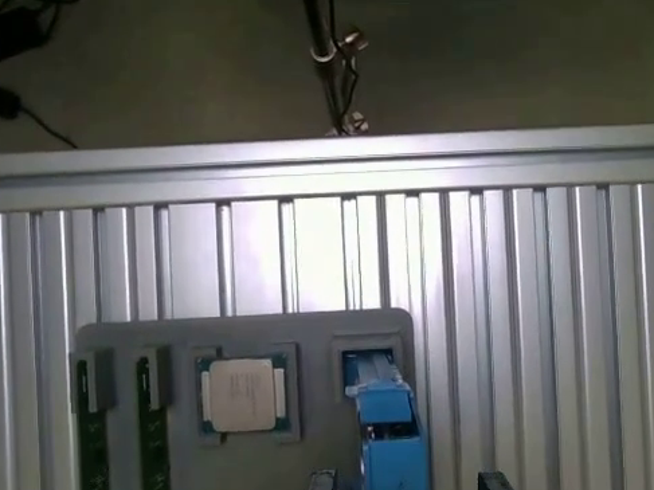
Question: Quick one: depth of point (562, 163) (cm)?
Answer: approximately 32.6 centimetres

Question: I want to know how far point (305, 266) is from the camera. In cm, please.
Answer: approximately 33.1 centimetres

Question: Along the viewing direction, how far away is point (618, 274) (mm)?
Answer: approximately 317 millimetres

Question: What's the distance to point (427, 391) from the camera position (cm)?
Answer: approximately 31.8 centimetres

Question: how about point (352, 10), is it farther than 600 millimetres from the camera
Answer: yes

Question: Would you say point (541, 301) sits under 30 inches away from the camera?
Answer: yes

